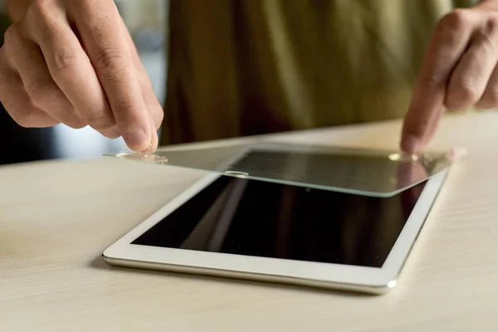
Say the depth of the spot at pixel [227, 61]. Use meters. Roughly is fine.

0.70 meters

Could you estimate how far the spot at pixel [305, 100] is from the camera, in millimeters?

680 millimeters

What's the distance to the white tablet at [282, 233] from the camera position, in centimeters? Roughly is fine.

42 centimeters

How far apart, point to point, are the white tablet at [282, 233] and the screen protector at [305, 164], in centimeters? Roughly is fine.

9 centimeters

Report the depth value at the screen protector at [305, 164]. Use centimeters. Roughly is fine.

50 centimeters

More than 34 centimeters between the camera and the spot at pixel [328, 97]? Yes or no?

Yes

